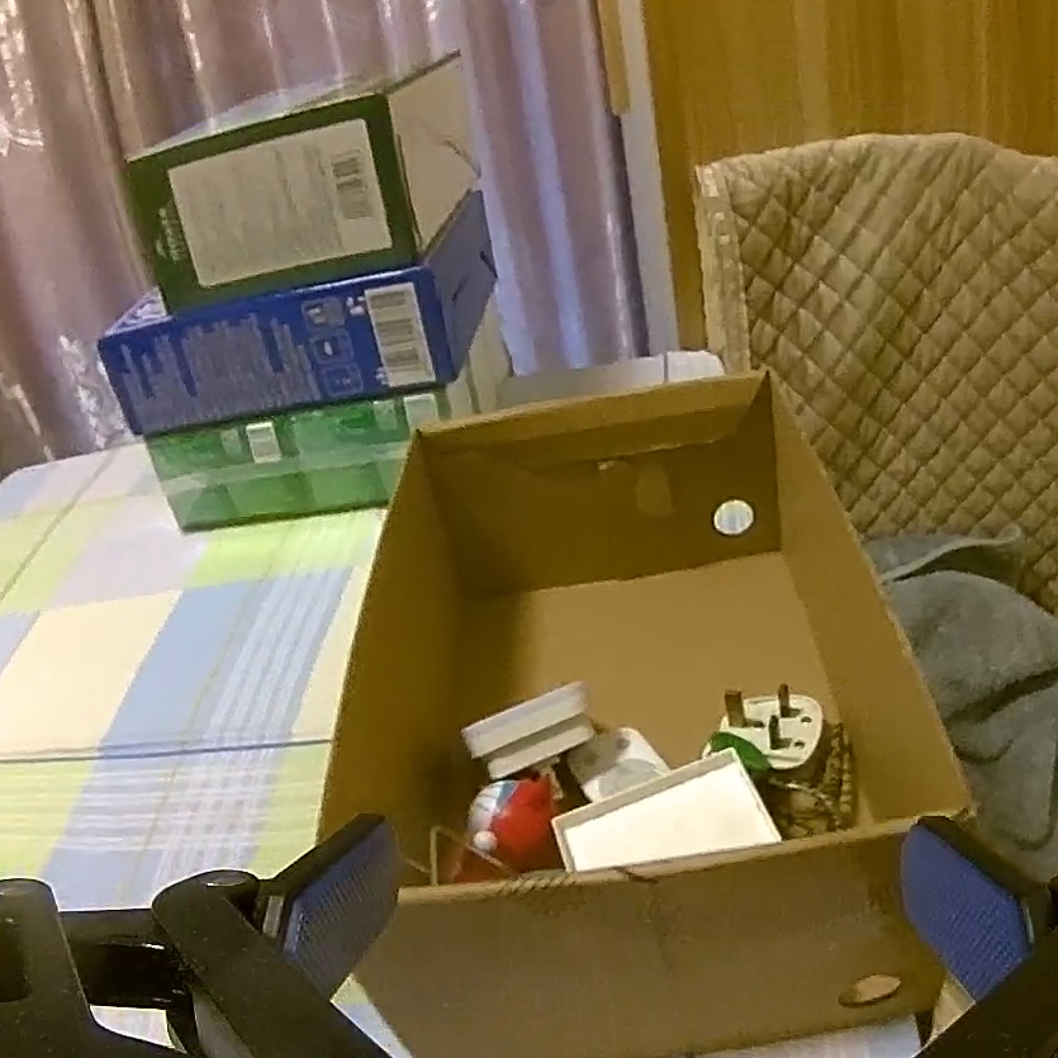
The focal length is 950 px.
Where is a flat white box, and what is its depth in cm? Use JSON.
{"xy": [668, 824], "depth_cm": 40.1}
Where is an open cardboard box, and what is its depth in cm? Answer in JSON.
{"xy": [605, 957], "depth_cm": 29.8}
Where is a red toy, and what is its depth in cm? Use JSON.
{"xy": [516, 817], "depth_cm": 41.2}
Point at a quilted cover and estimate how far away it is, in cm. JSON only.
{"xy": [921, 298], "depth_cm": 79.1}
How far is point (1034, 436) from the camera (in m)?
0.855
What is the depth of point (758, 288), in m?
0.778
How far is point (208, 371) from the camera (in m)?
0.642
